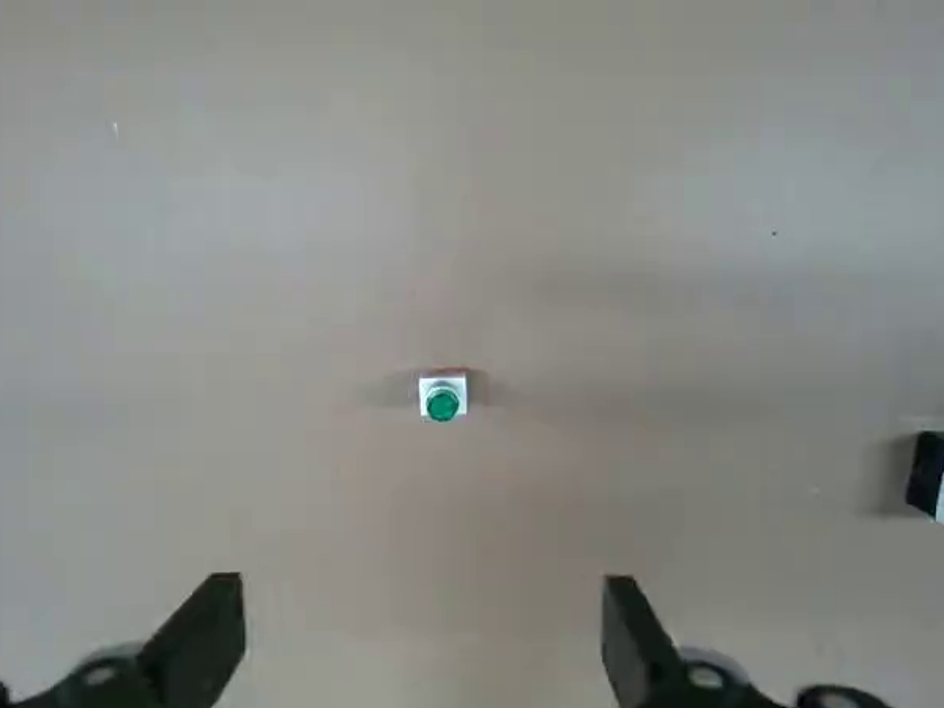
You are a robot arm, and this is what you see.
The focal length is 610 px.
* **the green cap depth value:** 18.2 in
